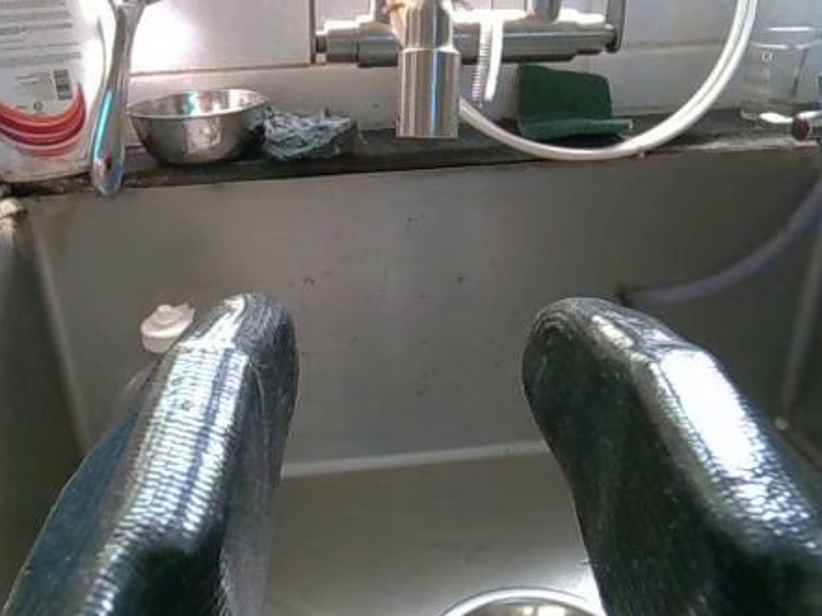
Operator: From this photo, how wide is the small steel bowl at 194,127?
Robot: roughly 7.2cm
